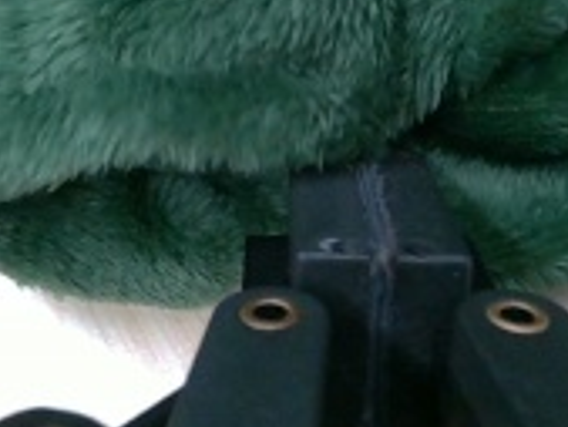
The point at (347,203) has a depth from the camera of 8 cm.
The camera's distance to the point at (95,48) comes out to 10 cm.
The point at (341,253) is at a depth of 7 cm.
